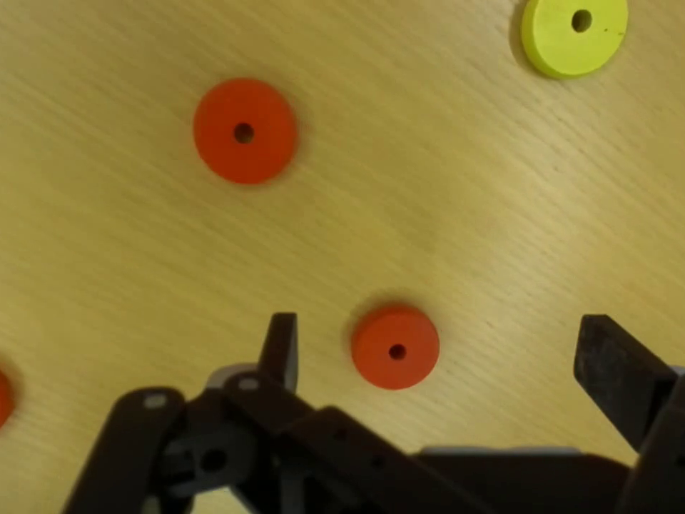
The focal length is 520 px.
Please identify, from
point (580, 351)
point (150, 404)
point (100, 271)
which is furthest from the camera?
point (100, 271)

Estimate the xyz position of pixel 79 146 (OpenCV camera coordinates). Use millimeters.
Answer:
(-98, -41, 194)

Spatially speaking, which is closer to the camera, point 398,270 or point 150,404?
point 150,404

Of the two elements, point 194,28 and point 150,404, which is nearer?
point 150,404

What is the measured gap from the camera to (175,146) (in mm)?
197

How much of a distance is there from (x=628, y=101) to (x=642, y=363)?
0.405 ft

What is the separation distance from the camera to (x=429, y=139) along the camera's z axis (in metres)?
0.204

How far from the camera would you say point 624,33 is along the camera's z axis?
0.189 m

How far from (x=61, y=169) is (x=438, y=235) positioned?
0.486ft

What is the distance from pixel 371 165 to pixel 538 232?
76 mm

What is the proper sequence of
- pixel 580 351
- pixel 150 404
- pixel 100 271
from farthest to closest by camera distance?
pixel 100 271, pixel 580 351, pixel 150 404

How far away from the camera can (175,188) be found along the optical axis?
20.2 centimetres

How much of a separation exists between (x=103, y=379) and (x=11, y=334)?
40 millimetres

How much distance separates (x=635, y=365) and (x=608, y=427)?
14.6 cm

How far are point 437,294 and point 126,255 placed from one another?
0.422ft

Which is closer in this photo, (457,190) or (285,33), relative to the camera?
(285,33)

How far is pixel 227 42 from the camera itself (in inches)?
7.40

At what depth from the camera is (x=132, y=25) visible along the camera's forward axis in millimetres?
184

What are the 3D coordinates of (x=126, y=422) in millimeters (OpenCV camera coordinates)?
(-41, 32, 100)

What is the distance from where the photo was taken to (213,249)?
210mm

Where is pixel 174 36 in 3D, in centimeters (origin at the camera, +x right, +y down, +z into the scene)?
(-6.0, -7.8, 18.6)

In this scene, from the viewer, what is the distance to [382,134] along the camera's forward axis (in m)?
0.202

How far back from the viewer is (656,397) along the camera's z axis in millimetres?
122
